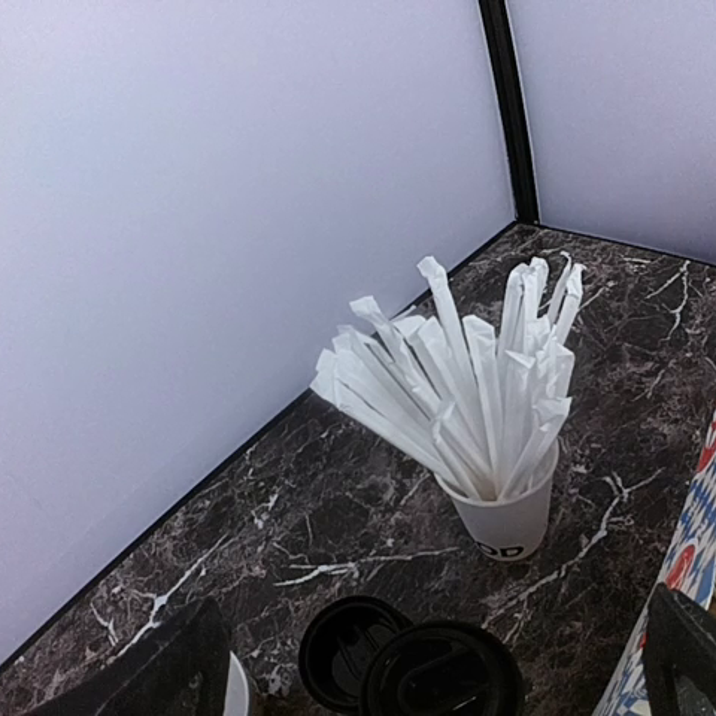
[request] Which would a tape measure from the camera show a smaller reading for, the black lid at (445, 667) or the white straw cup?
[reply] The black lid
[request] Relative to the black lid, does the white straw cup belong to the foreground or the background of the shot?
[reply] The background
